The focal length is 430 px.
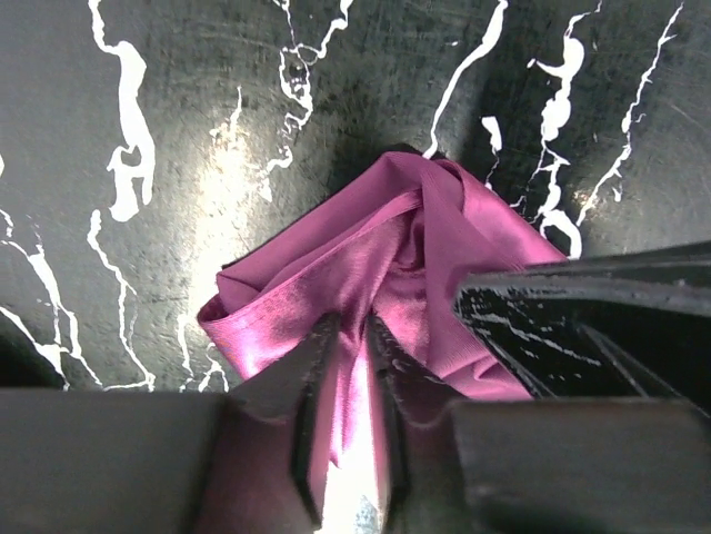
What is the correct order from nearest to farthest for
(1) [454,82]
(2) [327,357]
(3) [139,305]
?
(2) [327,357], (1) [454,82], (3) [139,305]

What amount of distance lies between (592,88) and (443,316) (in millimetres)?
83

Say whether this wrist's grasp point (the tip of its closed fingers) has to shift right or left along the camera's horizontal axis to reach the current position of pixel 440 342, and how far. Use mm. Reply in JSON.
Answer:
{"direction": "right", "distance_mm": 27}

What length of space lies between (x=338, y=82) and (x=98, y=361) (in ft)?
0.425

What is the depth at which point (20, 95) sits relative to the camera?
0.411 ft

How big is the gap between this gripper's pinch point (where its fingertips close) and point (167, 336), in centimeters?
6.7

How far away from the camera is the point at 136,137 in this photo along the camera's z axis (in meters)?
0.130

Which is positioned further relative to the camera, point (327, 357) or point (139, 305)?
point (139, 305)

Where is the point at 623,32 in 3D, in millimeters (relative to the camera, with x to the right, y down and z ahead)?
(78, -69, 125)

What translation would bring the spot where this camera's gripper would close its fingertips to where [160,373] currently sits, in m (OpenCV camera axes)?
(-0.072, 0.019, 0.011)

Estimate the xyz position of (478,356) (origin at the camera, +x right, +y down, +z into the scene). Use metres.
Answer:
(0.036, 0.025, 0.128)

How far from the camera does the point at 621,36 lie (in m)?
0.125

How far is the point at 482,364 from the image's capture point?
0.434 ft

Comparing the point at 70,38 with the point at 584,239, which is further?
the point at 584,239

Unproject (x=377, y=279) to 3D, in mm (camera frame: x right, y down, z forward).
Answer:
(6, 3, 139)

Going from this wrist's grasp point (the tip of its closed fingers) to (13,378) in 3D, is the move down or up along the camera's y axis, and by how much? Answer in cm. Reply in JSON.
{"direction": "down", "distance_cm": 2.1}

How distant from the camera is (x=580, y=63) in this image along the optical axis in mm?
127

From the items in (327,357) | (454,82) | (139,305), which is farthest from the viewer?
(139,305)

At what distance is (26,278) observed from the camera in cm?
14.5

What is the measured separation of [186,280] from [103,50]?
72mm

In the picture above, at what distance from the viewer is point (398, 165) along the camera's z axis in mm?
131

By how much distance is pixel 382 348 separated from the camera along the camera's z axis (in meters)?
0.110

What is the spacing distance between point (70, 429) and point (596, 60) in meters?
0.152

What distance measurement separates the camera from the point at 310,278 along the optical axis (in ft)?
0.443

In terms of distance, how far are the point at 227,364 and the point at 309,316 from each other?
0.044m

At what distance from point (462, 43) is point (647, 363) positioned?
0.320 feet

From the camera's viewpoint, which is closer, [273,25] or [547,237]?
[273,25]
